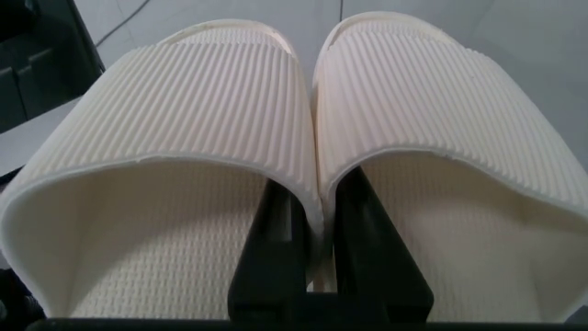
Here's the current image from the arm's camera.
Relative to the camera, the surface at <62, 21> sits at a depth of 43.2 cm.
